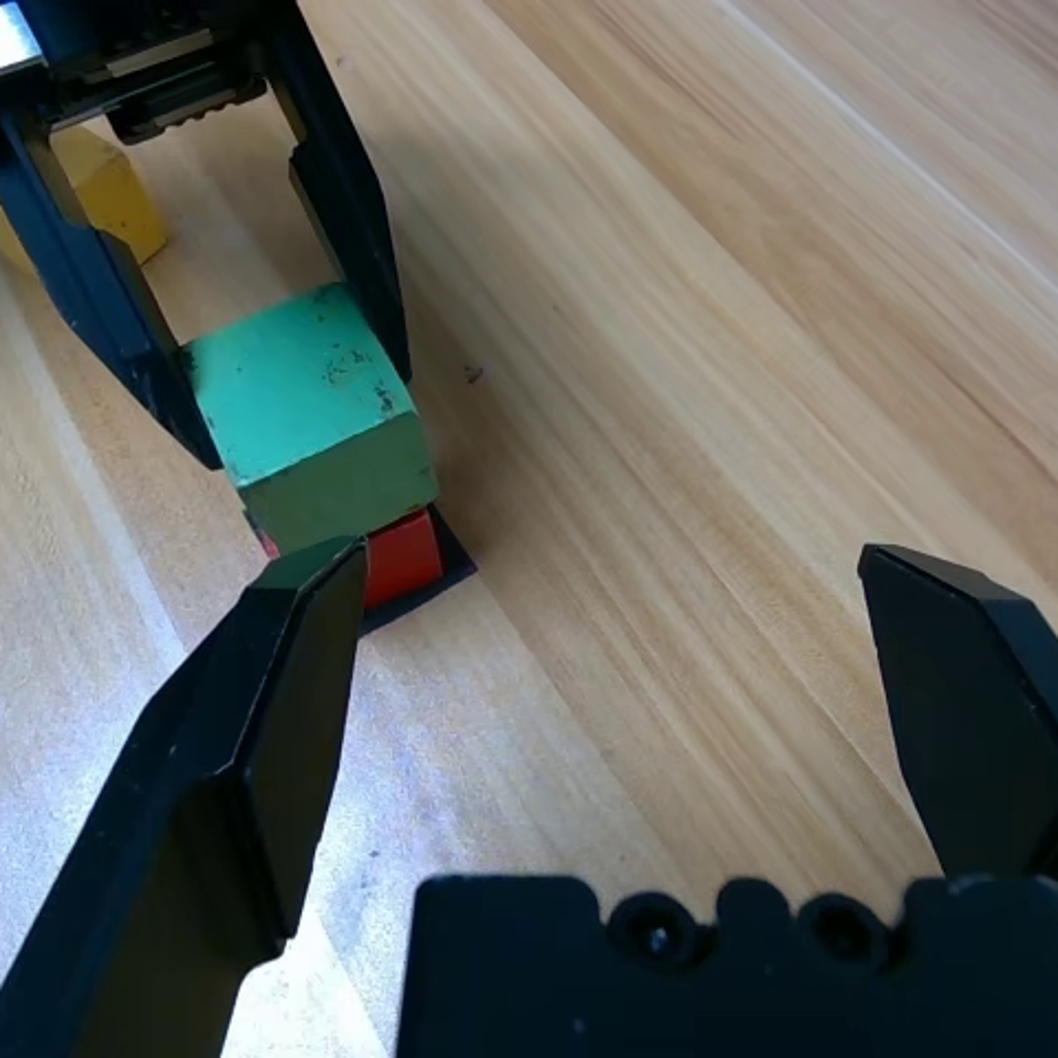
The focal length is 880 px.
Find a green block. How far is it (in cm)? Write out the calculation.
Pixel: (300, 395)
Edge pixels: (222, 462), (402, 384)
Size in pixels = √((402 - 222)² + (462 - 384)²) = 196 px
True size ≈ 4.0 cm
Depth = focal length · true size / size in pixels = 880 · 4.0 / 196 = 18.0 cm
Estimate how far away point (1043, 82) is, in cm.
35.5
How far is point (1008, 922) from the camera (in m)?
0.059
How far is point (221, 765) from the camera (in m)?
0.080
